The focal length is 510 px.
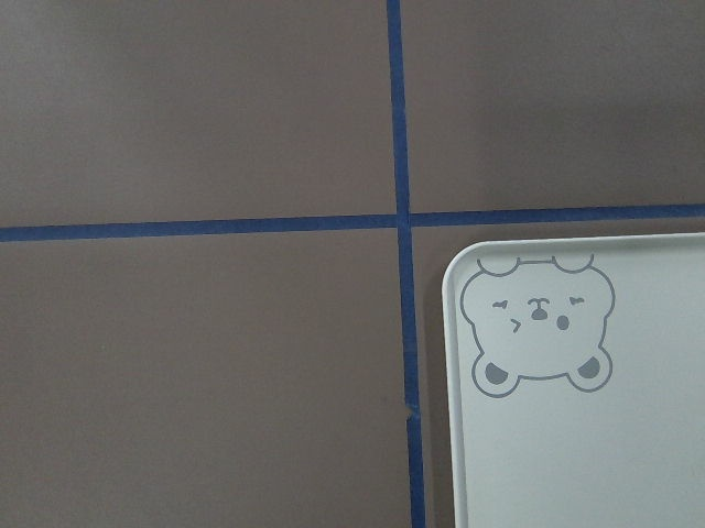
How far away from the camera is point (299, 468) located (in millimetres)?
355

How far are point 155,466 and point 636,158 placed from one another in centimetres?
40.9

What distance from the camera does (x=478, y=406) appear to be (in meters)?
0.361

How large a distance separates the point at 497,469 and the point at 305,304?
17.7 centimetres

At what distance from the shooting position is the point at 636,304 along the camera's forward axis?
37.1cm

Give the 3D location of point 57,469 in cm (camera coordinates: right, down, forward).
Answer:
(-20.2, 13.8, 34.8)

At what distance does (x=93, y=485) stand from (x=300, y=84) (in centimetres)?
31.6

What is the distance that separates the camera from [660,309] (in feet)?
1.220

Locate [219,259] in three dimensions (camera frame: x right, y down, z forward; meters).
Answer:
(-0.094, -0.006, 0.362)

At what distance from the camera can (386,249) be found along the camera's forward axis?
0.367 meters

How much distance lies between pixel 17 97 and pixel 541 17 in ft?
1.266

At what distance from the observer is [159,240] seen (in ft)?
1.183

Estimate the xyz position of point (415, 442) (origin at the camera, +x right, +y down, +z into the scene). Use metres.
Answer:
(0.044, 0.123, 0.360)

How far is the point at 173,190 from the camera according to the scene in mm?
363

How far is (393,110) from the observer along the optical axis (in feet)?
1.225

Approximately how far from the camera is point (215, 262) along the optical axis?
36.1 cm

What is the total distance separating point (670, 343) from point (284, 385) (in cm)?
27.9

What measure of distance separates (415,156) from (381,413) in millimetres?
185
